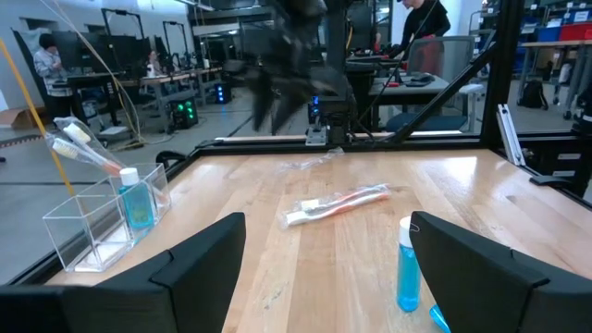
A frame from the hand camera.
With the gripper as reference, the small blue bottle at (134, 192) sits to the left.
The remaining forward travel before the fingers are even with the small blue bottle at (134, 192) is 10.9 in.
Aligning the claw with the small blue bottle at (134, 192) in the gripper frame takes 9.3 in to the left and 4.5 in down.
